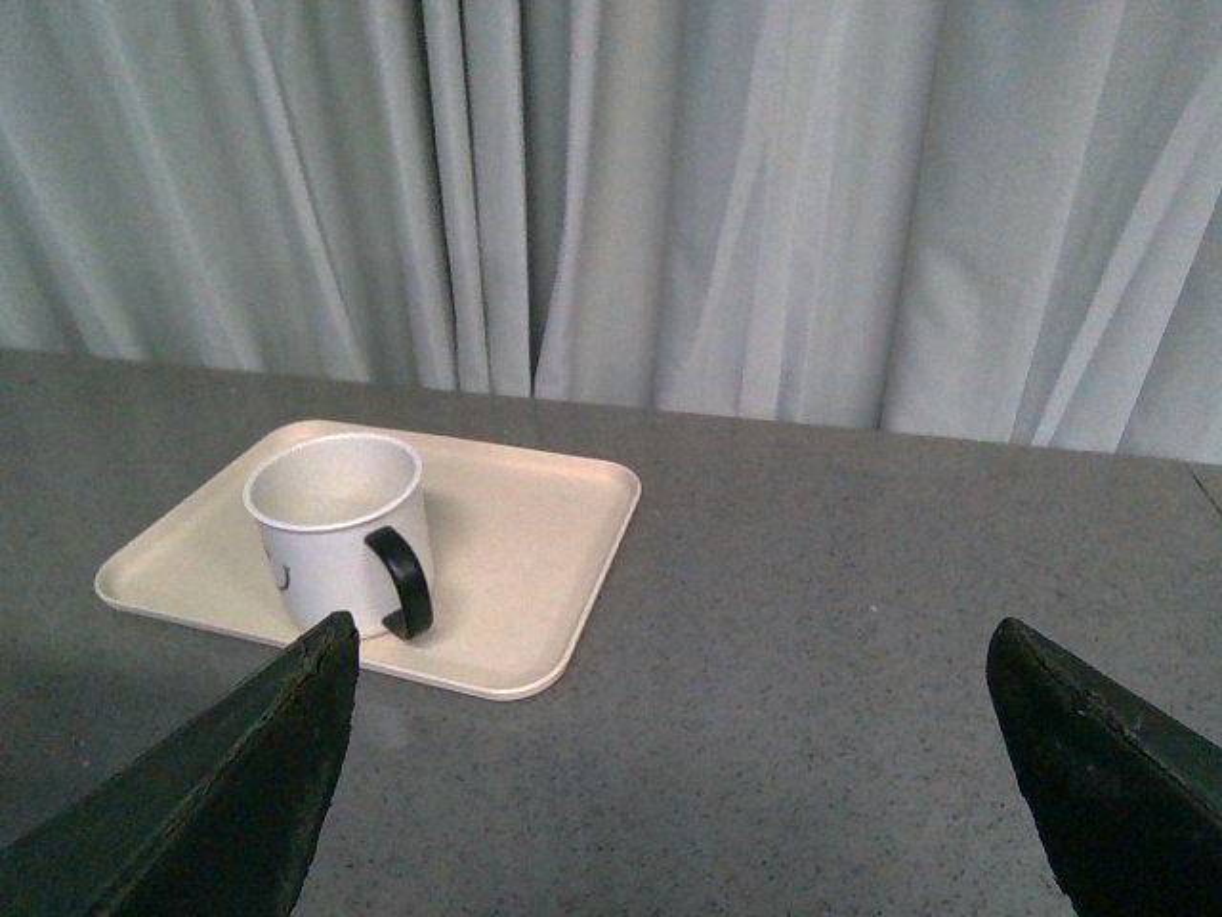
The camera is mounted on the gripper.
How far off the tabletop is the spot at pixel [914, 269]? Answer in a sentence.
The spot at pixel [914, 269] is 139 mm above the tabletop.
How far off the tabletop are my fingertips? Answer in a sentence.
The tool tip's height over the tabletop is 237 mm.
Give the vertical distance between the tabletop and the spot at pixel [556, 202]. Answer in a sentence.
Measured up from the tabletop, the spot at pixel [556, 202] is at 174 mm.
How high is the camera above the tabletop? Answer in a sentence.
The camera is 310 mm above the tabletop.
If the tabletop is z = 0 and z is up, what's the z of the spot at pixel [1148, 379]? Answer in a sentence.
Relative to the tabletop, the height of the spot at pixel [1148, 379] is 72 mm.
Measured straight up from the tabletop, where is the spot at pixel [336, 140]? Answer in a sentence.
The spot at pixel [336, 140] is 211 mm above the tabletop.
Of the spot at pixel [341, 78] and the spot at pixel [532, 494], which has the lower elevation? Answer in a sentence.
The one that's lower is the spot at pixel [532, 494].
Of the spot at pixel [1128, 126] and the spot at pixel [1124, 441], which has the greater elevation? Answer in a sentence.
Of the spot at pixel [1128, 126] and the spot at pixel [1124, 441], the spot at pixel [1128, 126] is higher.
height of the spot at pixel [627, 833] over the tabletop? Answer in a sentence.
Relative to the tabletop, the height of the spot at pixel [627, 833] is 0 mm.
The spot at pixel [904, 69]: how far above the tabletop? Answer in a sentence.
Measured up from the tabletop, the spot at pixel [904, 69] is at 266 mm.
